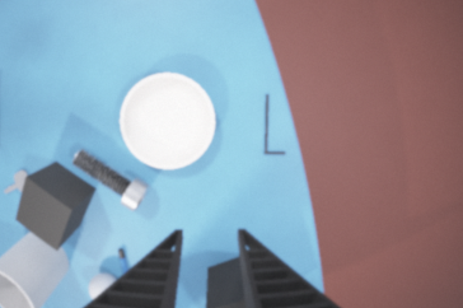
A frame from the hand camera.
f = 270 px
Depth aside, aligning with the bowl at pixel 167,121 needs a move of 39 millimetres to the left and 25 millimetres up.
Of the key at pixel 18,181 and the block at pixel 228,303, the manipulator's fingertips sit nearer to the block.
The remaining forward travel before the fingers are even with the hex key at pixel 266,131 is 142 millimetres.
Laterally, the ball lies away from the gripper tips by 124 millimetres to the left.
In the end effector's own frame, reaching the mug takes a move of 191 millimetres to the left, 116 millimetres down and 76 millimetres forward.
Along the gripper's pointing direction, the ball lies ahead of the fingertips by 111 millimetres.
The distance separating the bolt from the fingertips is 156 millimetres.
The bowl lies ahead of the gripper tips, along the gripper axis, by 144 millimetres.
